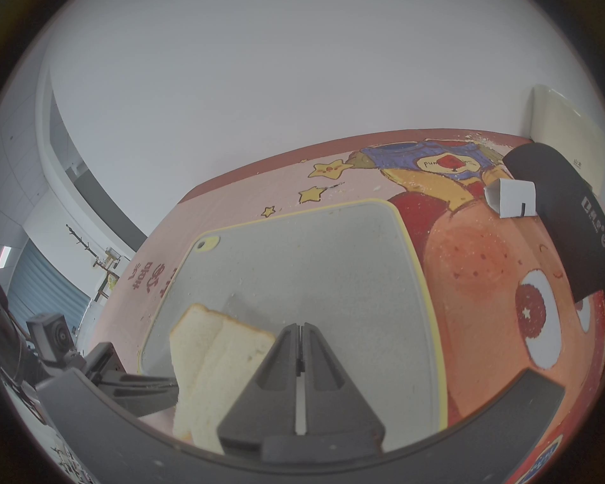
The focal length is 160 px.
From the viewpoint of this photo, the point at <439, 243> is ten centimetres away.
Measured point to point, the point at <329, 163> and the point at <369, 325> are twenty-four centimetres apart.
Subtracting the depth of the point at <369, 325> from that of the point at <318, 174> gives fifteen centimetres.
In this image, the depth of the point at <161, 256> is roughly twenty-four centimetres.
Between the point at <313, 220> and the point at <380, 223>, the one more in the foreground is the point at <380, 223>.
